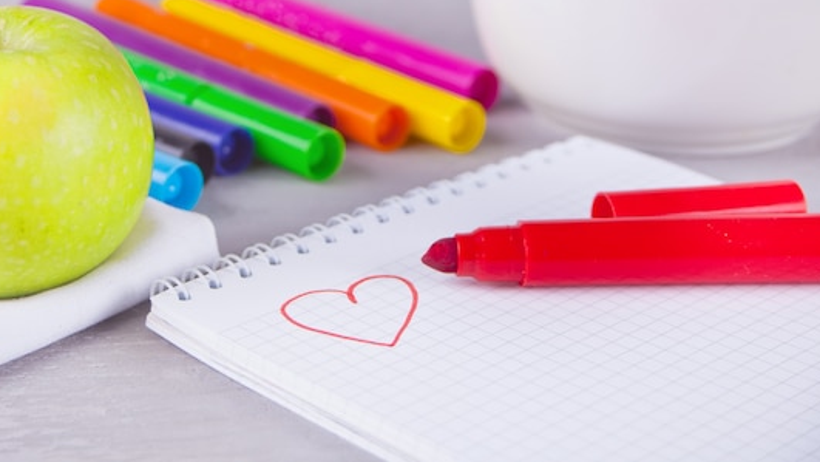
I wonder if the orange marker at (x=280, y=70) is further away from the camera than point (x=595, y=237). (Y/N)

Y

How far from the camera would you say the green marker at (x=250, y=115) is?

Around 0.656 m

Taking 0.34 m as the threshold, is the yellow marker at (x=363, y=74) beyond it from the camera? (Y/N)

Y

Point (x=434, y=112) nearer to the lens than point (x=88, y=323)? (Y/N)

N

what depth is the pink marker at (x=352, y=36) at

Around 0.720 m

